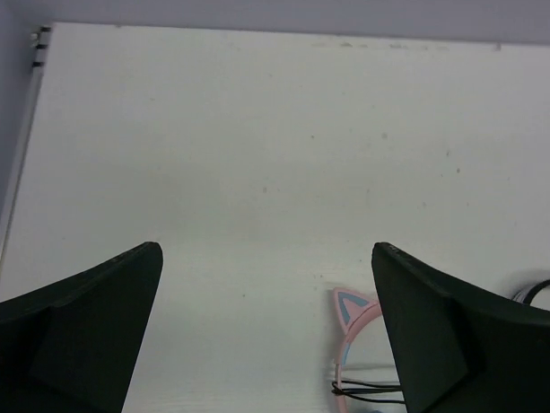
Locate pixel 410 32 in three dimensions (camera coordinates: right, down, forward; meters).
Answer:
(0.198, -0.253, 0.507)

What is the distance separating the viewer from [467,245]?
43.2cm

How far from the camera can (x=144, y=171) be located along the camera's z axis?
1.450ft

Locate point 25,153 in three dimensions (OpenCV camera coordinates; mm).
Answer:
(-321, -69, 451)

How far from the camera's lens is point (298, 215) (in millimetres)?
434

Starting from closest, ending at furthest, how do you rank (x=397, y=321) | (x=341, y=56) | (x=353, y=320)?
1. (x=397, y=321)
2. (x=353, y=320)
3. (x=341, y=56)

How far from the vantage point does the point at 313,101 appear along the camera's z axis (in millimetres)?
478

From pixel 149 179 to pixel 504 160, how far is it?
469 mm

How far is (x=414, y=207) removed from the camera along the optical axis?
44.3cm

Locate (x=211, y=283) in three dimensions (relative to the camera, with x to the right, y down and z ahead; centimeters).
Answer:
(-7.4, 8.9, 40.9)

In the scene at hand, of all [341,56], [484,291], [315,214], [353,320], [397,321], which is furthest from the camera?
[341,56]

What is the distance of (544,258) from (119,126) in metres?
0.568

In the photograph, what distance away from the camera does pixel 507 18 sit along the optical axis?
481mm

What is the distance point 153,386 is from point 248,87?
0.384m

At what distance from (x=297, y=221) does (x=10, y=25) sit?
46.7cm

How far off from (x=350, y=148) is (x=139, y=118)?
28.0cm

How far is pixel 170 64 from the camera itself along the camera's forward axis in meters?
0.485

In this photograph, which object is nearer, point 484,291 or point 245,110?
point 484,291

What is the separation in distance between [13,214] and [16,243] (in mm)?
38

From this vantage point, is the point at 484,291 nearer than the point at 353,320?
Yes

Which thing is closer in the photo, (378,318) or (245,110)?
(378,318)

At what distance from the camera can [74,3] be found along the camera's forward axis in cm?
47.1

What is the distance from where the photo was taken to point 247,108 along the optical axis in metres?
0.471
